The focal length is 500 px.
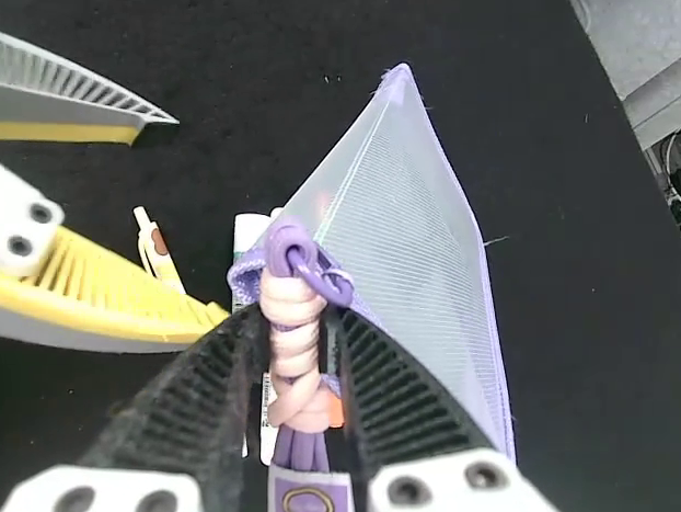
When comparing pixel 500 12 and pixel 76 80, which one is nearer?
pixel 76 80

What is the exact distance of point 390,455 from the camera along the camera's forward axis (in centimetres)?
8.5

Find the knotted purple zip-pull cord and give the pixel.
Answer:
(295,293)

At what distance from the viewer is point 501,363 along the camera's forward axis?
0.332m

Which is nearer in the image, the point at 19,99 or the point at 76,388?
the point at 19,99

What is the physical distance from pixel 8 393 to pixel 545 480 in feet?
1.060

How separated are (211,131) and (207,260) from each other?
77 mm

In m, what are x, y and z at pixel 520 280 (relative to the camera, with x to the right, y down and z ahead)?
(0.126, 0.017, 0.351)

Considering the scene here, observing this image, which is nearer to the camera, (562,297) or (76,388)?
(76,388)

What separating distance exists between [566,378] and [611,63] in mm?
393

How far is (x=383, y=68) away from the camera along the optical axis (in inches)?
13.26

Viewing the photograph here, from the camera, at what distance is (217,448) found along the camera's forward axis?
85 millimetres

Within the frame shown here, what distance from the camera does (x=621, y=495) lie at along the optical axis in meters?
0.354

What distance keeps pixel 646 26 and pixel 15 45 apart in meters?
0.582

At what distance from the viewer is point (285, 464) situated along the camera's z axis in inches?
5.07

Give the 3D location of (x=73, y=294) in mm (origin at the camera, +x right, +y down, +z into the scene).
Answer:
(-63, 9, 116)

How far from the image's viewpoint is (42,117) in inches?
5.94

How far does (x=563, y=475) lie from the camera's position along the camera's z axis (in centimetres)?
33.9
